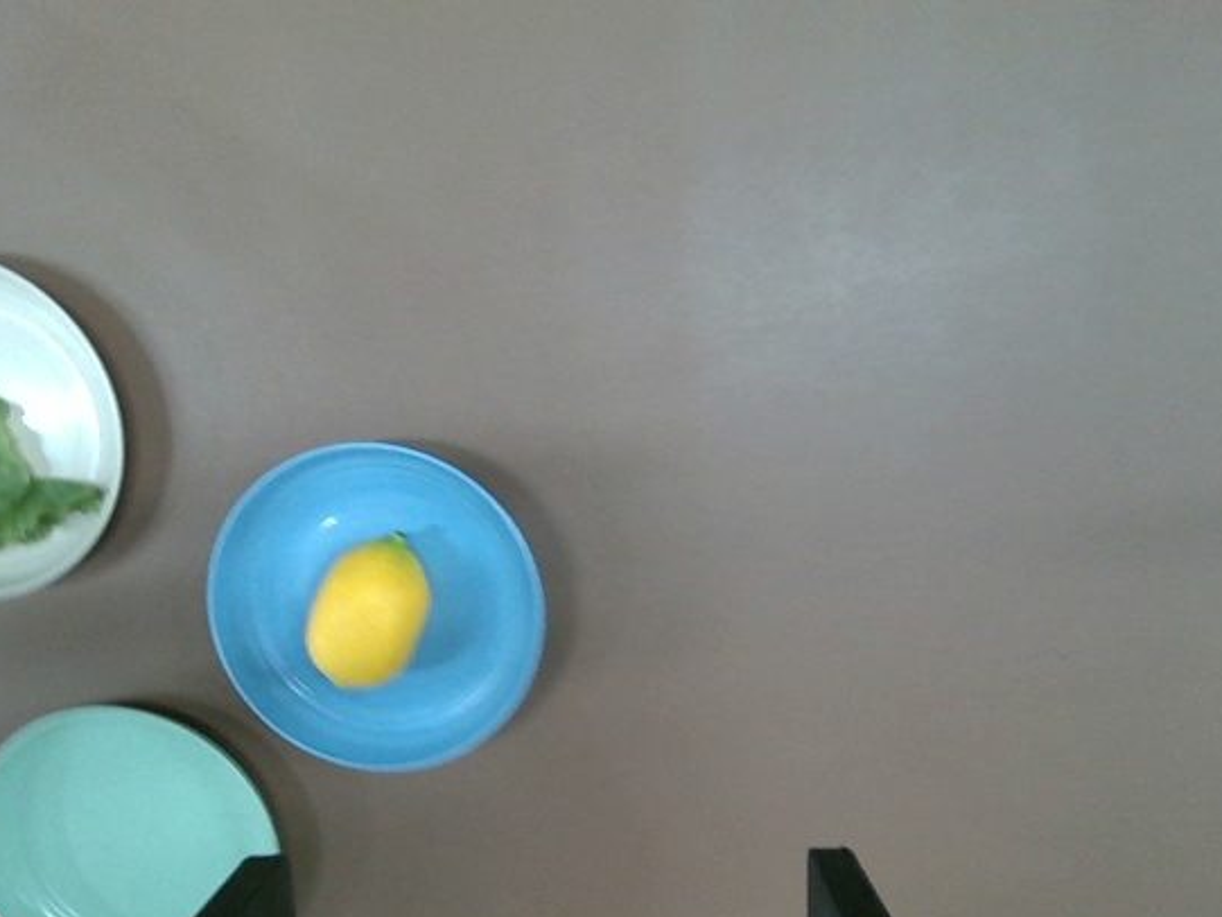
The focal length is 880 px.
Question: When packing a bag, which of the blue plate at (330, 498) or the lemon is the bulkier item to fit in?
Answer: the blue plate

Question: Would the lemon appear on the right or left if this photo were shown mirrored?
Answer: right

Question: Should a claim that the blue plate at (330, 498) takes up more space than the lemon be corrected?
Answer: no

Question: Should a planner that only sees the right half of the picture be able to grasp the lemon?
Answer: no

